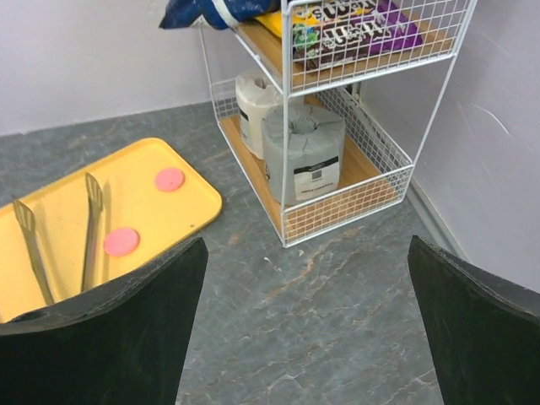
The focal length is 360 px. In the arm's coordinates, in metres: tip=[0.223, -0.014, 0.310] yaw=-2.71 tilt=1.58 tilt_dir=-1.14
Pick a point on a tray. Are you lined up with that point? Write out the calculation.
Tray: at (167, 215)
Spot straight below the gripper: (306, 402)
Error right in the picture ≈ -0.202 m
Error up in the picture ≈ 0.244 m
Picture right, in the arm's axes = (cos(yaw), sin(yaw)) = (cos(-2.71), sin(-2.71)) = (-0.908, -0.418)
Picture up, in the arm's axes = (-sin(yaw), cos(yaw)) = (0.418, -0.908)
Move = error right × picture right + error up × picture up = -0.202 × (-0.908, -0.418) + 0.244 × (0.418, -0.908) = (0.285, -0.137) m
New position = tip + move = (0.223, -0.014) + (0.285, -0.137) = (0.508, -0.151) m
Distance to move = √(0.285² + (-0.137)²) = 0.316 m
Lined up (within 0.02 m)? 0.316 ≥ 0.02, so no
